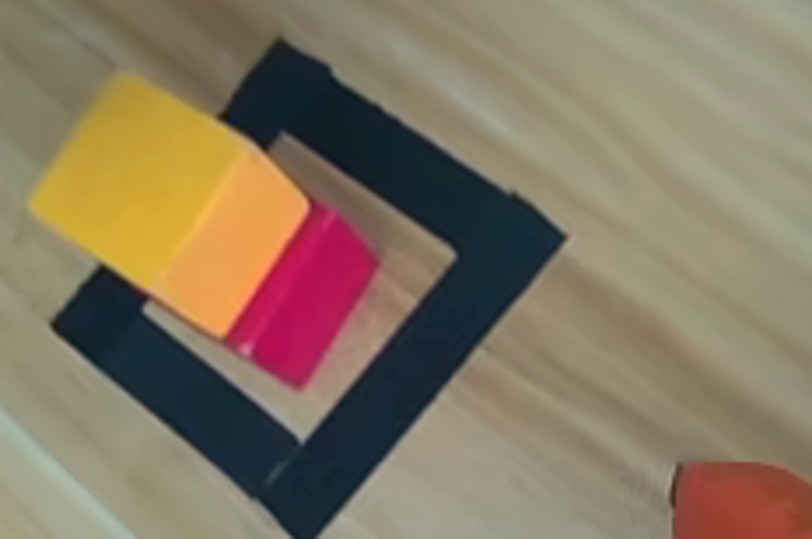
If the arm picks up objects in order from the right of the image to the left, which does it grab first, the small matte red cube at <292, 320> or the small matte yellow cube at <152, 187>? The small matte red cube
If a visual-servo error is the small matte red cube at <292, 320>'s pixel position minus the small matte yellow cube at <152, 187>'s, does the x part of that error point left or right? Right
